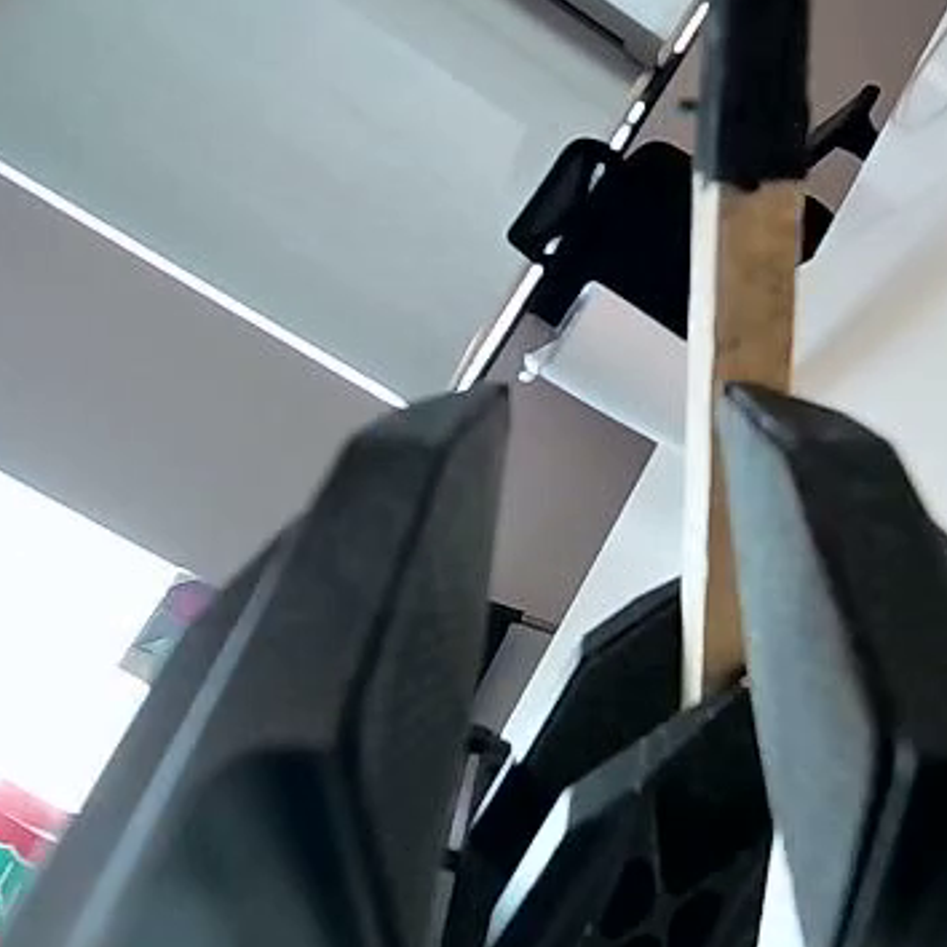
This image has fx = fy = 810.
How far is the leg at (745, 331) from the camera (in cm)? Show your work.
Actual size ≈ 1.3 cm
Endpoints: (688, 329), (792, 334)
Apparent size = √((792 - 688)² + (334 - 329)²) = 104 px
Distance from the camera = focal length × actual size / apparent size = 810 × 1.3 / 104 = 10.1 cm
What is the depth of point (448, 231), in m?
1.84
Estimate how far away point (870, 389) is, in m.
0.50
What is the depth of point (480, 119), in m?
1.90
